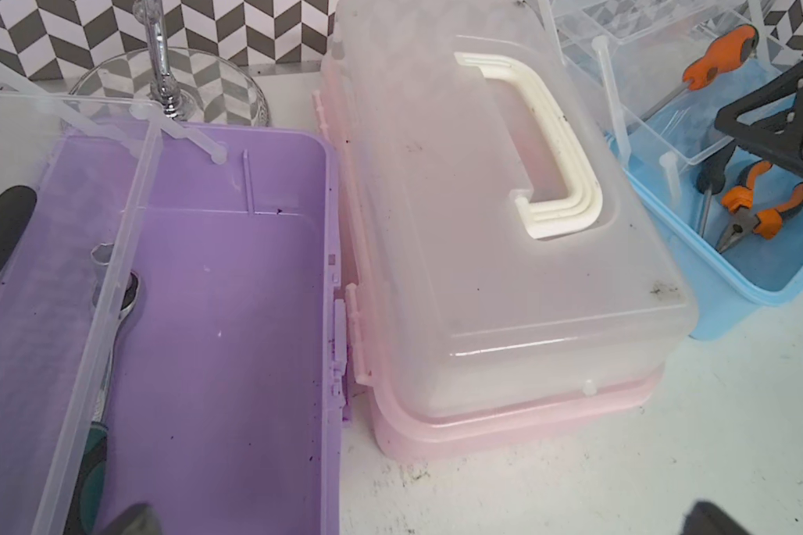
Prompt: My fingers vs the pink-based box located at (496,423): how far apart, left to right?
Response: Right: 5.7 cm.

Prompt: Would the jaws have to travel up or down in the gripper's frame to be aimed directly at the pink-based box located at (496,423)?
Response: Down.

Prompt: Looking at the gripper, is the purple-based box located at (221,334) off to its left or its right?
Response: Left.

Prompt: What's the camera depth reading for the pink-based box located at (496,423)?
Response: 26.6 cm.

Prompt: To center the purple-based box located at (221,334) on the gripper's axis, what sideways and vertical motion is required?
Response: Left: 10.0 cm, down: 12.4 cm.

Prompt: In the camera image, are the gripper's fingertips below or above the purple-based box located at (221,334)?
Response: Below.

